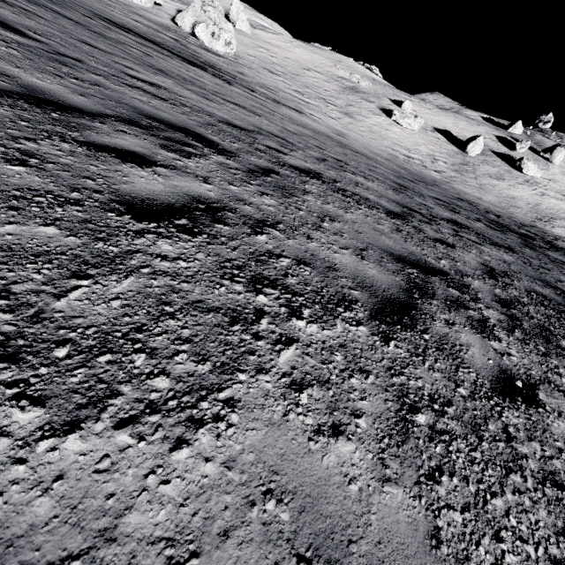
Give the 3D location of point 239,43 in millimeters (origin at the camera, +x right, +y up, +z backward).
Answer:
(-4466, 24910, -29469)

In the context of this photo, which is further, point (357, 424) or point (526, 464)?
point (526, 464)

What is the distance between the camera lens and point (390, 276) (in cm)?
318

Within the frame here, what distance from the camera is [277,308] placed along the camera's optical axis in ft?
6.20

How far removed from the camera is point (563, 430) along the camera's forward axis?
2.20m

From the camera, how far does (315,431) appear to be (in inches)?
51.4

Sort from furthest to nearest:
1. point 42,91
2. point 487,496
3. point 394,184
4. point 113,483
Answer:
1. point 394,184
2. point 42,91
3. point 487,496
4. point 113,483

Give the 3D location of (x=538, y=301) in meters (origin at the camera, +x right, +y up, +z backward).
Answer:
(4.76, -0.35, -5.25)

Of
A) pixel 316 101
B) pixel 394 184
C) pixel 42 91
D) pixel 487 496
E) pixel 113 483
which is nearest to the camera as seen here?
pixel 113 483

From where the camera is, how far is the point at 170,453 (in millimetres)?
1002

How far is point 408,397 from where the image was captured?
5.74ft

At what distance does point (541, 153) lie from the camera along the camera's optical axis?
41000 mm

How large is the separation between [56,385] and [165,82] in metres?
8.47

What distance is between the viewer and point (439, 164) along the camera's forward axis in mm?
28703

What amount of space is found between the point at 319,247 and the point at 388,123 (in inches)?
1395

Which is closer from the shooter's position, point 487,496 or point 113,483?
point 113,483

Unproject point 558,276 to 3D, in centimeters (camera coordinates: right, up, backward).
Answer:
(851, 18, -871)

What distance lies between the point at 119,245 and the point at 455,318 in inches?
126

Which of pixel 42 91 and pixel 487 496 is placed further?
pixel 42 91

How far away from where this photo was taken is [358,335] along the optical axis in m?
2.04

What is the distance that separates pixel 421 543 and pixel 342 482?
0.37 metres

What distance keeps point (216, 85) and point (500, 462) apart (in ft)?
46.5

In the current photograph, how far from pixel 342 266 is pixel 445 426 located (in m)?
1.60
